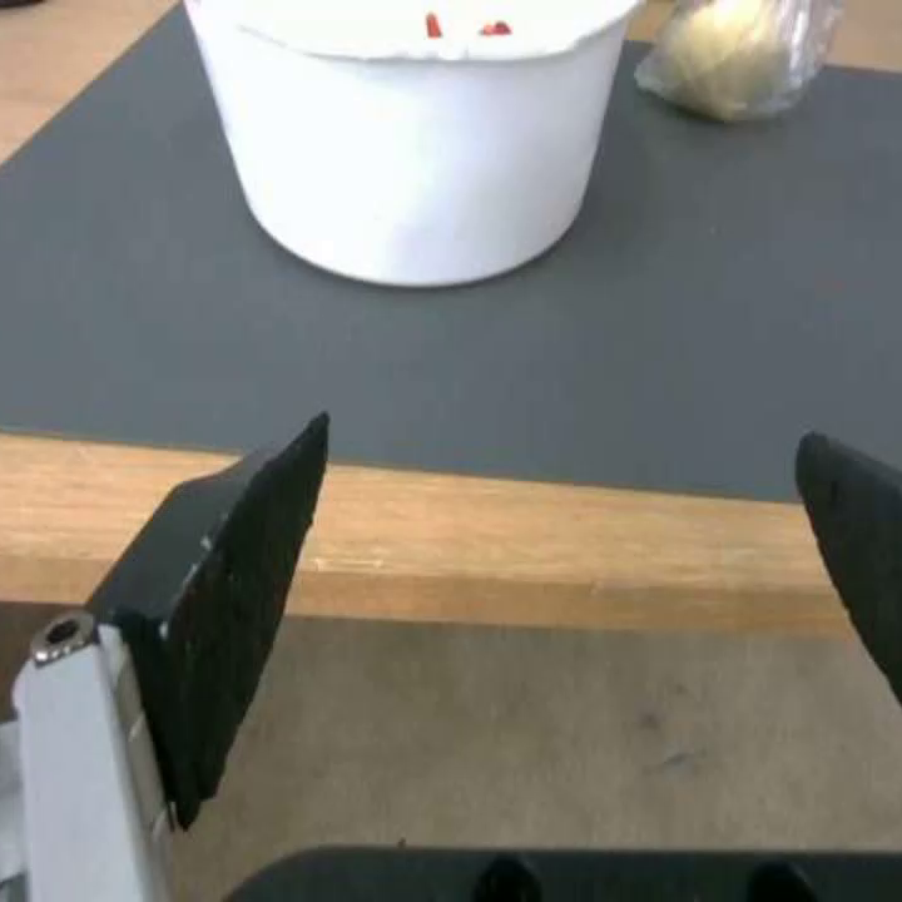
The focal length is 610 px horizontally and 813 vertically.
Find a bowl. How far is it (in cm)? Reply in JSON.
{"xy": [414, 137], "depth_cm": 23.8}
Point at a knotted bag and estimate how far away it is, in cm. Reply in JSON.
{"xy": [734, 58], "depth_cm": 38.4}
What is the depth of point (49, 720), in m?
0.067
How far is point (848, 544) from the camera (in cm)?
11.0
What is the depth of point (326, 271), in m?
0.293
